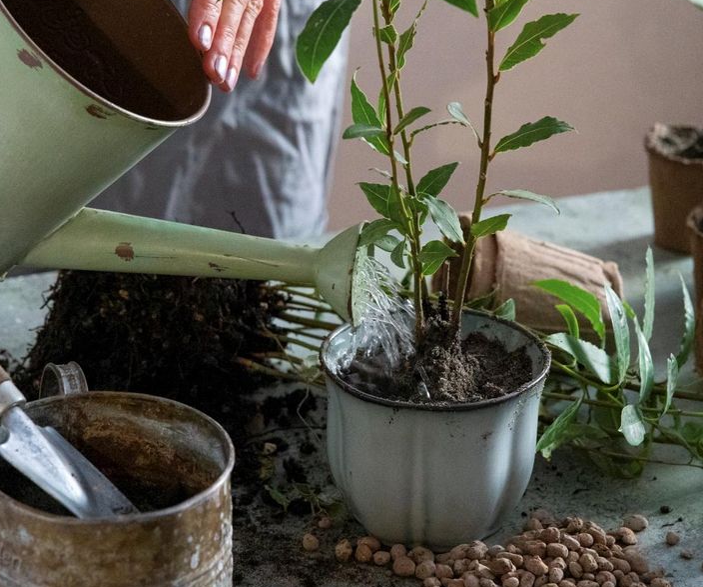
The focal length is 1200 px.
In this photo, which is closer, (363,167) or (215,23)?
(215,23)

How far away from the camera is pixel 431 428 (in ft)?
2.68

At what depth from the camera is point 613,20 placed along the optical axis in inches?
88.9

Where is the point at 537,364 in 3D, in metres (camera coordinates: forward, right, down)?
(0.88, 0.14, 0.05)

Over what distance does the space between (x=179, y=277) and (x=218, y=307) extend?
0.14 feet

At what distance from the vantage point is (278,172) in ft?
4.95

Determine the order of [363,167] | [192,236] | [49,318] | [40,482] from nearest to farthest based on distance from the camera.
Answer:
[40,482], [192,236], [49,318], [363,167]

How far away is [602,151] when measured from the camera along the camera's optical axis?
2.37 metres

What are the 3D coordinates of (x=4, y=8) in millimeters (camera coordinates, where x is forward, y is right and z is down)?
(708, -206, -169)

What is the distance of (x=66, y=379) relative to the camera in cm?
78

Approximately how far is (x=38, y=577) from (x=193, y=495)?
0.14 meters

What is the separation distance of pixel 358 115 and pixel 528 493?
340mm

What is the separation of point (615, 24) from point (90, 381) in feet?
5.09

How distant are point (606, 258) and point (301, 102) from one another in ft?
1.40

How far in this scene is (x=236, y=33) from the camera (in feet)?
2.94

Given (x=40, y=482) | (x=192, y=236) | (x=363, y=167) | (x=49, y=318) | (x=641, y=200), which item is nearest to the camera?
(x=40, y=482)

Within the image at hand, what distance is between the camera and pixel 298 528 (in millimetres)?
910

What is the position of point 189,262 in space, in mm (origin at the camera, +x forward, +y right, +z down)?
(849, -115, -22)

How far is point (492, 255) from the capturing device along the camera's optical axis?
1127 millimetres

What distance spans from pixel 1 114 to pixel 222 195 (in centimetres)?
77

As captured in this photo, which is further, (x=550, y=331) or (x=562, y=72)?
(x=562, y=72)

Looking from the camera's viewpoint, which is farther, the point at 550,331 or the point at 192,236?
the point at 550,331

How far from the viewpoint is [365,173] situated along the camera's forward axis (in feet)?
7.16
